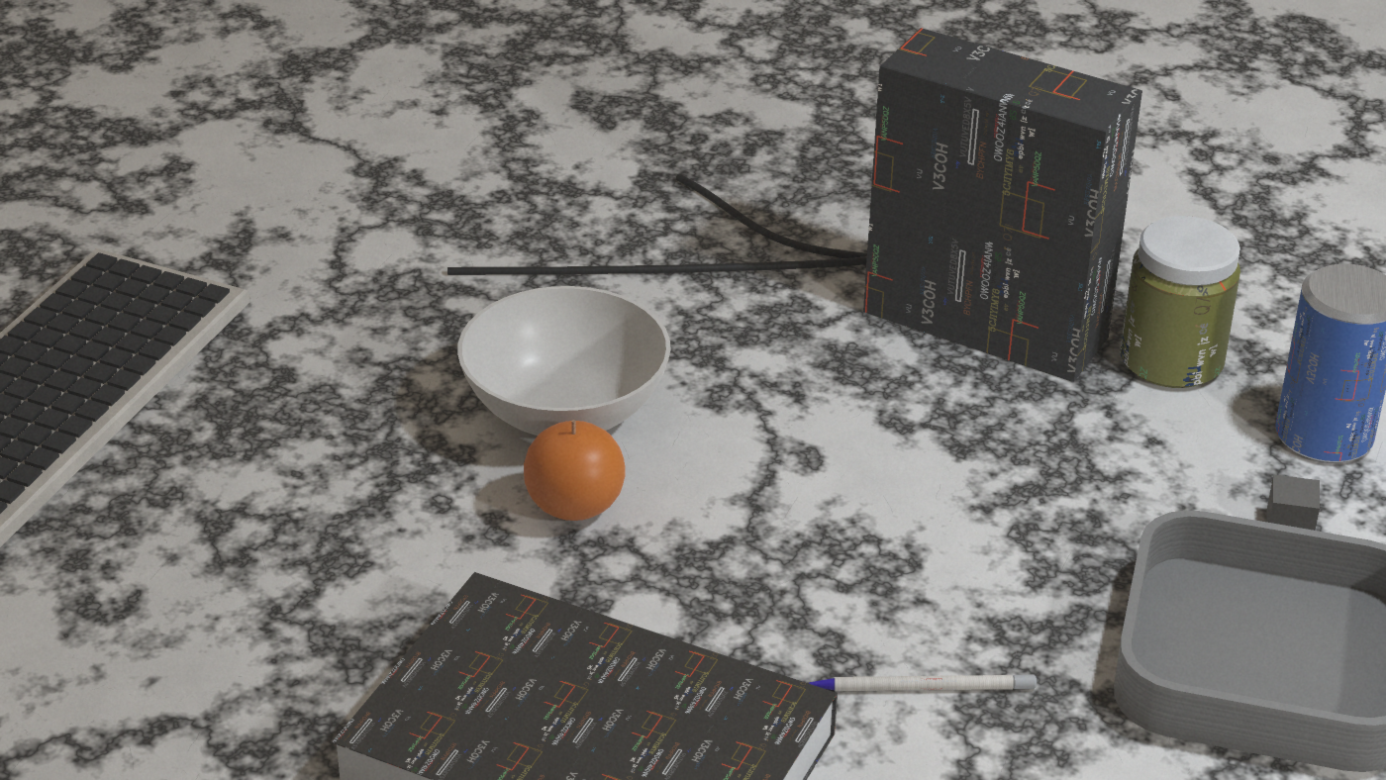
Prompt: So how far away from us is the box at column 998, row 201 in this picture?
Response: 1.7m

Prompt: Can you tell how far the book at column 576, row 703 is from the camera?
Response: 1.5m

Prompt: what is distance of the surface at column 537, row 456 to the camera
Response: 1.6m

